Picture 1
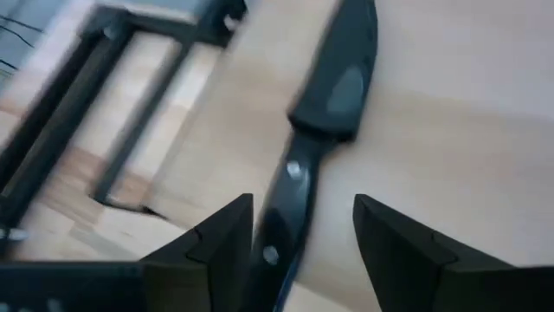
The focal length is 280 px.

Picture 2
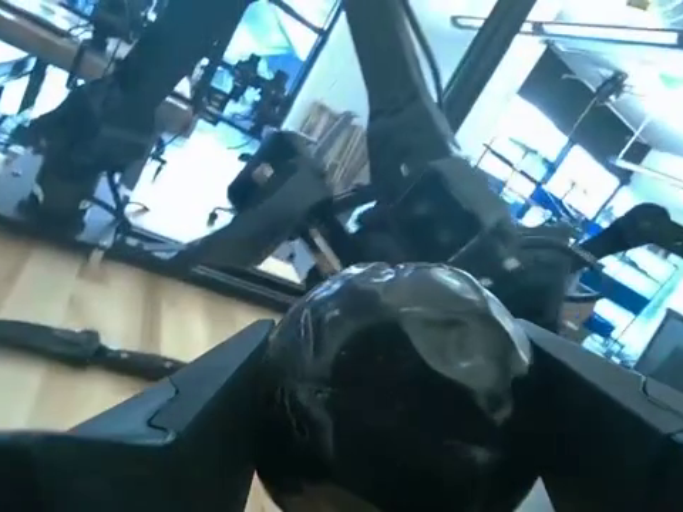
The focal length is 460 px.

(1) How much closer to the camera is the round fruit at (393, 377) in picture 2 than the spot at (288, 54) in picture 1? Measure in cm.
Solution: 8.3 cm
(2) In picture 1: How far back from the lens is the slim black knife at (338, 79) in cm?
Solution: ~13.3 cm
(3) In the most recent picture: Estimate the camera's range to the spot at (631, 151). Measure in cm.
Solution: ~484.5 cm
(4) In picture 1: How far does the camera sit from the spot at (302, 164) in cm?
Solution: ~12.4 cm
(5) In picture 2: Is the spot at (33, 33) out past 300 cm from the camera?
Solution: No
